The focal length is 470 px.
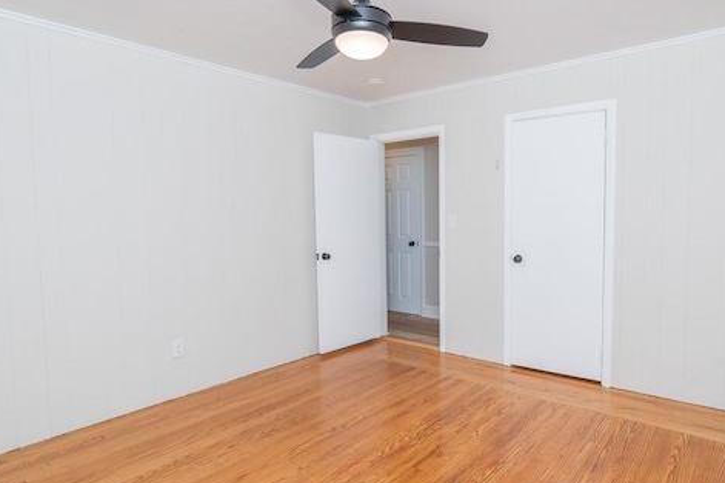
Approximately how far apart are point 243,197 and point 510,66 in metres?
2.32

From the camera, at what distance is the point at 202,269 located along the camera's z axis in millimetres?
3650

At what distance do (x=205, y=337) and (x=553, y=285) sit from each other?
2.69 metres

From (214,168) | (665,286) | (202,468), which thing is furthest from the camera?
(214,168)

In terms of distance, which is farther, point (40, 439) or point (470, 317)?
point (470, 317)

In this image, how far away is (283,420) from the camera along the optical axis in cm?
305

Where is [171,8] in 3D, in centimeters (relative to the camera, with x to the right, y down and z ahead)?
(-101, -125, 266)

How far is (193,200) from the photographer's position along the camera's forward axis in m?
3.59

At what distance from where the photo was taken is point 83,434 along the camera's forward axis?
302cm

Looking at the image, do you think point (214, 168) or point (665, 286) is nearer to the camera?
point (665, 286)

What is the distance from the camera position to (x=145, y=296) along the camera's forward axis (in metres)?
3.36

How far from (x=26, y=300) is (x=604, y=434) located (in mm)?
3397

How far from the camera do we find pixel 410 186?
608 cm

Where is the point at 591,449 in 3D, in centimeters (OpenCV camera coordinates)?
(125, 114, 246)

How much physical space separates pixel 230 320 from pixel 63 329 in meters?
1.10

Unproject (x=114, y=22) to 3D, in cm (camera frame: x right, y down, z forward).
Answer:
(-141, -126, 288)

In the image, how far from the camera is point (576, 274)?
3.45 meters

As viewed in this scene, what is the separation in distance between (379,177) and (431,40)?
2.65 m

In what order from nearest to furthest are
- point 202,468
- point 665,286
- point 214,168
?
point 202,468, point 665,286, point 214,168

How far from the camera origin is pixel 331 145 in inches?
172

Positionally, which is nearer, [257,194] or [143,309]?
[143,309]

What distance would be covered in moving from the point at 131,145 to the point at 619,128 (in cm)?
332

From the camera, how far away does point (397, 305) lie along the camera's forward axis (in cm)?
633
